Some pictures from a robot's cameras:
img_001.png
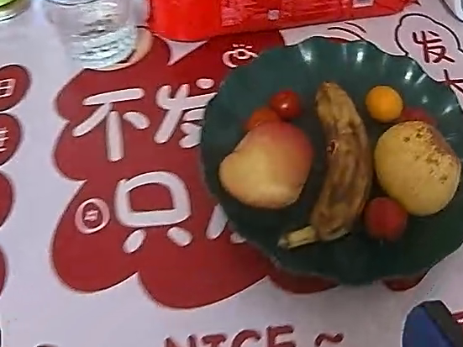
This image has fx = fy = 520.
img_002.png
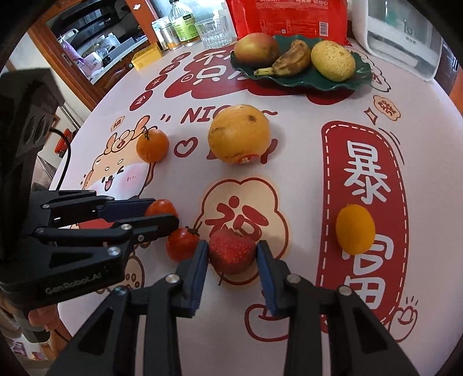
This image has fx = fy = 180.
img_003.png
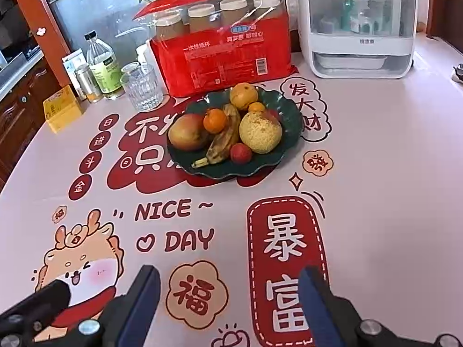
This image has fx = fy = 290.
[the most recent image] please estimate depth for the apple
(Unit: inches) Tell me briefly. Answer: I'd say 17.5 in.
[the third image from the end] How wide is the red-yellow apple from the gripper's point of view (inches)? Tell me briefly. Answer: Maybe 2.2 in.
